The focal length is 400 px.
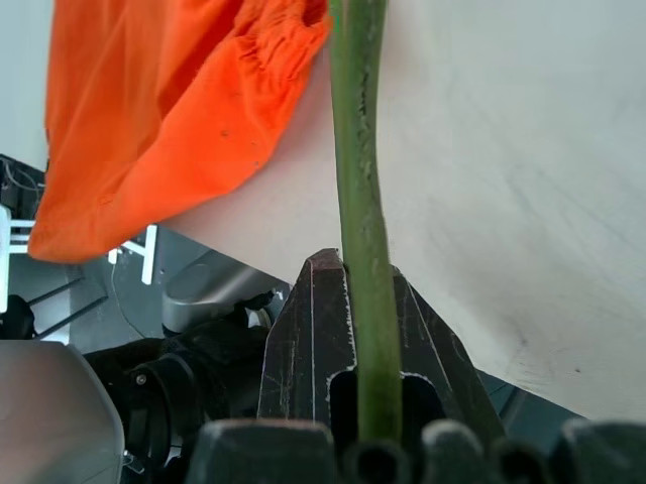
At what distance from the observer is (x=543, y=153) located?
0.402ft

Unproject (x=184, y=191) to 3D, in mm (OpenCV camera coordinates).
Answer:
(-68, -25, 203)

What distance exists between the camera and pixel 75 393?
0.901 feet

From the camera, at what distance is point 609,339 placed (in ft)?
0.40

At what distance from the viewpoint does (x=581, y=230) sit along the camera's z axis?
11.6 centimetres

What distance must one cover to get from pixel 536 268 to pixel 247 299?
1.374 ft

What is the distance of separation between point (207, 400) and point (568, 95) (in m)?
0.34

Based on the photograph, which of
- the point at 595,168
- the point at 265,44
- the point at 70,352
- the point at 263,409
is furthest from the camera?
the point at 70,352

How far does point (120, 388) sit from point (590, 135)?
1.119ft

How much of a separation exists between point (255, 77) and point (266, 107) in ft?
0.04

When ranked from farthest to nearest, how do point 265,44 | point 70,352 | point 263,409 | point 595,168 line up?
point 70,352 > point 265,44 > point 595,168 > point 263,409

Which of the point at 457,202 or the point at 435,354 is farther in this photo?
the point at 457,202

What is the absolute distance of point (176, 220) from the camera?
0.25 m

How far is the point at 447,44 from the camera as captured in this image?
14.2 centimetres

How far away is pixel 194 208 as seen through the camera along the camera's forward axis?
236 millimetres

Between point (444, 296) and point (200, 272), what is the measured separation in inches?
15.70

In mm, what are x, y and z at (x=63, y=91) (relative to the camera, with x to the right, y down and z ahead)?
(-215, -127, 334)

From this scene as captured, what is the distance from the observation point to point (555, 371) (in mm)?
137

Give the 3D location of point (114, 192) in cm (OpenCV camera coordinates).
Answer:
(-13.0, -3.1, 25.4)

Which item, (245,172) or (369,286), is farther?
(245,172)

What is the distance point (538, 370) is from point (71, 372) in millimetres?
304

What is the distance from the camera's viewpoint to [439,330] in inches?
2.59

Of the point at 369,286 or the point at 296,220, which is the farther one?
the point at 296,220
